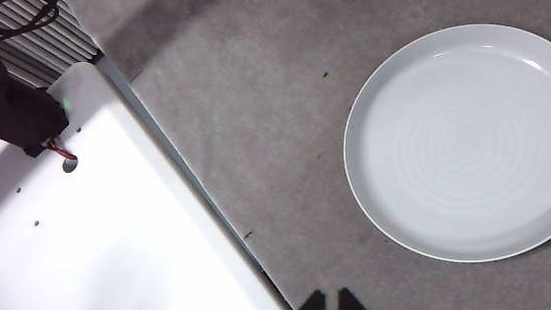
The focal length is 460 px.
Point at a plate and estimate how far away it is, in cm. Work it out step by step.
Location: (476, 132)
Endpoints: (475, 24), (475, 261)
Span in the image = 261 - 24 = 237 px
True span ~ 18.4 cm
Depth = focal length * true span / span in the image = 460 * 18.4 / 237 = 35.7 cm
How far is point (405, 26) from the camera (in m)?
0.398
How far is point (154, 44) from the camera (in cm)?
48.6
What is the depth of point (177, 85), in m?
0.462
